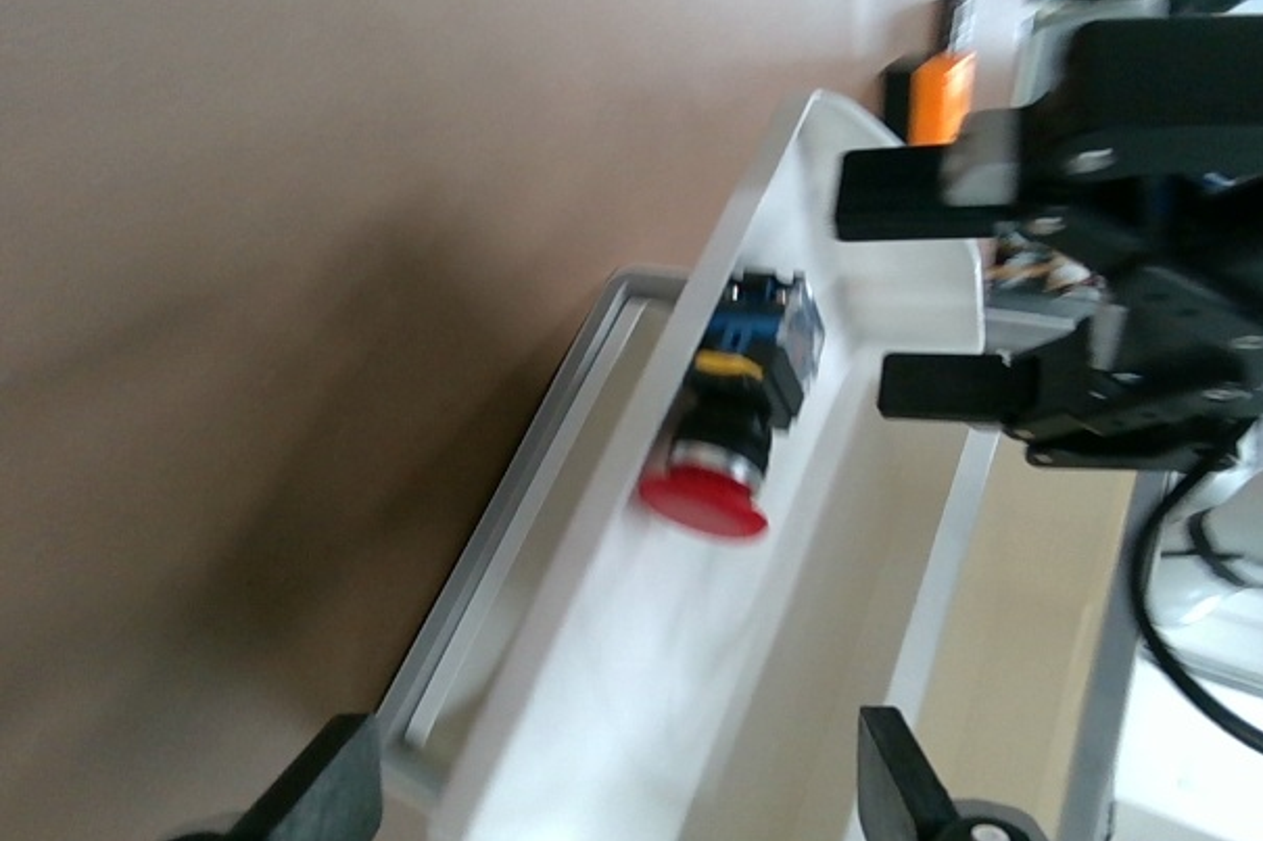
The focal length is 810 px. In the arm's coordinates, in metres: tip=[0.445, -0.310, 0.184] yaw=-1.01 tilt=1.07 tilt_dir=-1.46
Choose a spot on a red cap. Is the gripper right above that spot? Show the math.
Red cap: at (706, 501)
Spot straight below the gripper: (119, 482)
Error right in the image ≈ 0.088 m
Error up in the image ≈ -0.005 m
Image right, in the arm's axes = (cos(yaw), sin(yaw)) = (cos(-1.01), sin(-1.01)) = (0.532, -0.847)
Image up, in the arm's axes = (-sin(yaw), cos(yaw)) = (0.847, 0.532)
Move = error right × image right + error up × image up = 0.088 × (0.532, -0.847) + (-0.005) × (0.847, 0.532) = (0.043, -0.077) m
Goal = tip + move = (0.445, -0.310) + (0.043, -0.077) = (0.488, -0.387) m
Distance to move = √(0.043² + (-0.077)²) = 0.088 m
Lined up (within 0.02 m)? 0.088 ≥ 0.02, so no
